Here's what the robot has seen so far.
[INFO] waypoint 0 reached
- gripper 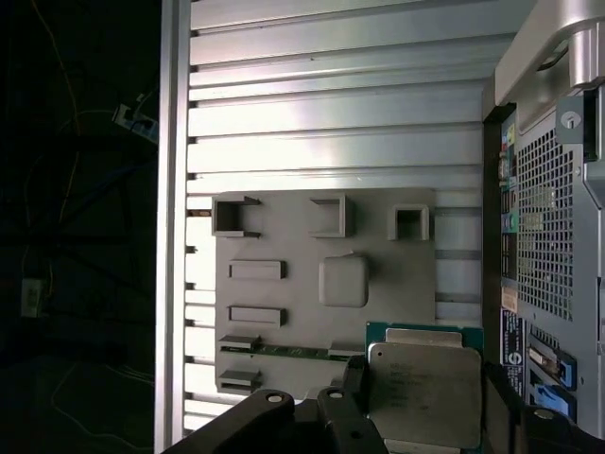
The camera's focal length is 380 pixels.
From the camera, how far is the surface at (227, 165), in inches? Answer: 15.7 inches
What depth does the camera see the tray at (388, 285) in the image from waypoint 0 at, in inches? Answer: 13.8 inches
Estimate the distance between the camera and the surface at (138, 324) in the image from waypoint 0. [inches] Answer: 52.2 inches
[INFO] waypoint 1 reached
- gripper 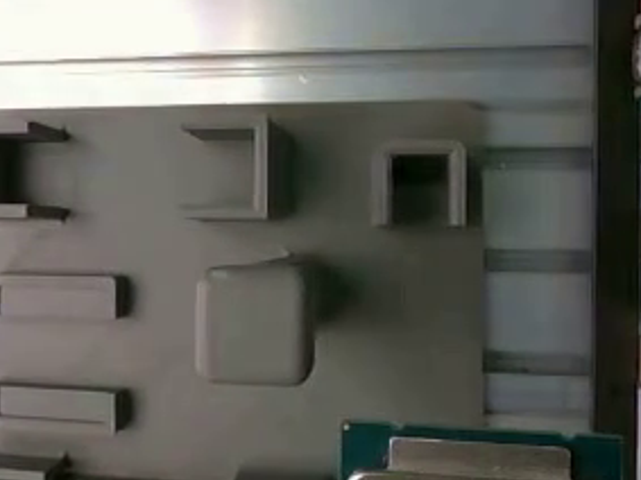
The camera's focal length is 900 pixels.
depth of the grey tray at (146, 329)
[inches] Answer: 14.5 inches
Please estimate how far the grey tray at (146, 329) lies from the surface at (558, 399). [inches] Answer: 6.4 inches
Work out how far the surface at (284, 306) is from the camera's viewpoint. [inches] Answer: 8.8 inches
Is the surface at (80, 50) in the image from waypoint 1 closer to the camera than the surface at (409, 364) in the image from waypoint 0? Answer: No
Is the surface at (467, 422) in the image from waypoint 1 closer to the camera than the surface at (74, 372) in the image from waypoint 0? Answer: Yes
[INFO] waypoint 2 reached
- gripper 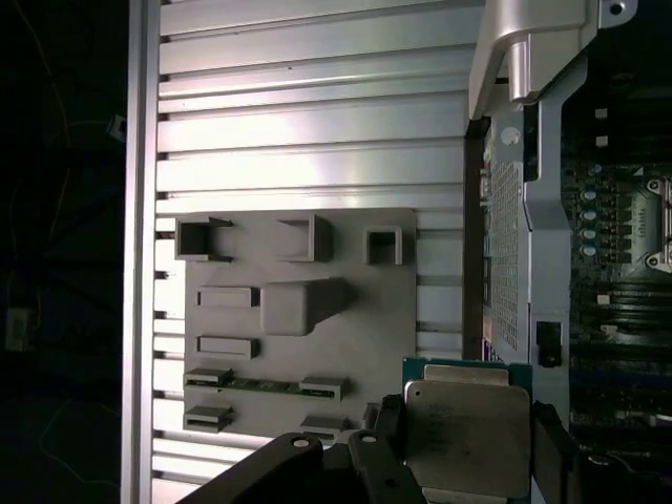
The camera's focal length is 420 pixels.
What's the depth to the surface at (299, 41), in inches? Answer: 15.1 inches
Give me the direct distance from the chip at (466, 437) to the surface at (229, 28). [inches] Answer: 16.2 inches
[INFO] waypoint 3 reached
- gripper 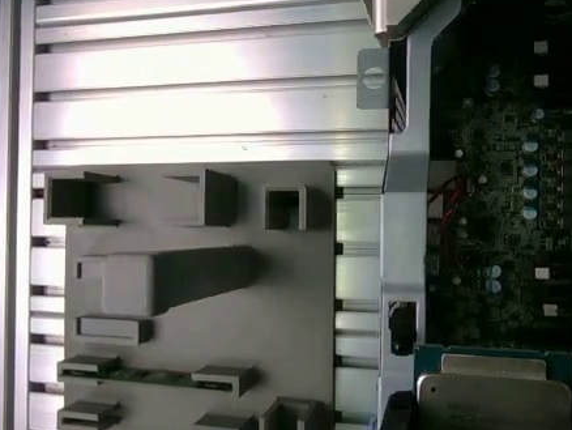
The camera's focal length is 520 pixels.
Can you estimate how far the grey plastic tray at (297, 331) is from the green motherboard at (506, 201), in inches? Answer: 6.6 inches
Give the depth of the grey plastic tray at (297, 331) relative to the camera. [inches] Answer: 14.4 inches
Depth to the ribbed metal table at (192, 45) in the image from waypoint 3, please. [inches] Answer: 15.9 inches
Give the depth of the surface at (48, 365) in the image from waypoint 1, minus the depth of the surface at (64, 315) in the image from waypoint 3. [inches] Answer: -2.5 inches
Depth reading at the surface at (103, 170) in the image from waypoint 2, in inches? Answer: 53.5 inches
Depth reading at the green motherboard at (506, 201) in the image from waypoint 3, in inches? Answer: 12.2 inches
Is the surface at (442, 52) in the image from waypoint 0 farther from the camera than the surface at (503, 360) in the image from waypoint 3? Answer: Yes
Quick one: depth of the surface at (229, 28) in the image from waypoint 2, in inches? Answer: 15.8 inches
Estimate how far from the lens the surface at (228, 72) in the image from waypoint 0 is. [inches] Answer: 15.8 inches
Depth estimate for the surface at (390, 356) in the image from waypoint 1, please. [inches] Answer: 14.2 inches
